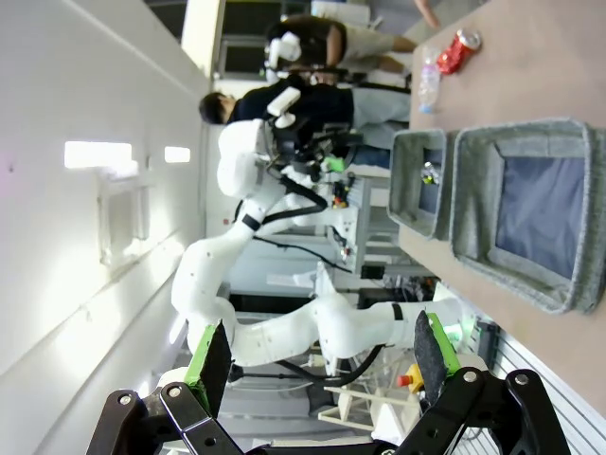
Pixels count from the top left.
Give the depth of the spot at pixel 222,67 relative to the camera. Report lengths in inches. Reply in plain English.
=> The depth of the spot at pixel 222,67 is 238.3 in.
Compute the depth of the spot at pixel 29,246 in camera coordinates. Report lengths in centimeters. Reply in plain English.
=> The camera sees the spot at pixel 29,246 at a depth of 155.3 cm.
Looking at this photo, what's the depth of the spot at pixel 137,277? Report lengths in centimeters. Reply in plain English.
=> The z-distance from the camera to the spot at pixel 137,277 is 317.1 cm.
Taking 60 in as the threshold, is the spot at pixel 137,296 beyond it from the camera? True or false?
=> true
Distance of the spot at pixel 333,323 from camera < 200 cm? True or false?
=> true
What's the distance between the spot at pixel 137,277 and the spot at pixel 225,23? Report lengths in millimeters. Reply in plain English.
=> Measured in 3D, the distance from the spot at pixel 137,277 to the spot at pixel 225,23 is 5341 mm.
